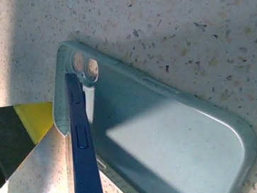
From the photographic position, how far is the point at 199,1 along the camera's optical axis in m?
0.131

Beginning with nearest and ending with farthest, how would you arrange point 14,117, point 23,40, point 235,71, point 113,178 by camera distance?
point 235,71 → point 113,178 → point 14,117 → point 23,40

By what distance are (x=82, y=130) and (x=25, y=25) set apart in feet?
0.663

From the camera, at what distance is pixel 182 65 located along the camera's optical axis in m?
0.141

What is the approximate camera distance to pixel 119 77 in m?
0.174

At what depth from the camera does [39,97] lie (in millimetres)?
264

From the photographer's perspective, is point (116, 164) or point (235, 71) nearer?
point (235, 71)

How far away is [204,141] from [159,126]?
2.7 centimetres

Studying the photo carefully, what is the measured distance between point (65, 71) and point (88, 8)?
0.050 meters

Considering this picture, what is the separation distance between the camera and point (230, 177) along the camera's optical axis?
12.7 centimetres

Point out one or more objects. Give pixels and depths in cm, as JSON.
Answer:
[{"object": "pale grey-blue phone case", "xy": [169, 136], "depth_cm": 15.1}]

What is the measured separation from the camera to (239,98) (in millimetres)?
122

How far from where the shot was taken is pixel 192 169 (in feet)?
0.468

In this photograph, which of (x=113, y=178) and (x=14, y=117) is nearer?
(x=113, y=178)

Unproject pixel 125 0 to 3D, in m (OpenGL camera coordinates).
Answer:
(-0.002, 0.055, -0.164)

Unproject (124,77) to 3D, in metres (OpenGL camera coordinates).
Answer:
(-0.003, 0.011, -0.171)

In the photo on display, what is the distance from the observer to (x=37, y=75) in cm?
26.1

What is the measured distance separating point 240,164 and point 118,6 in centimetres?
10.9
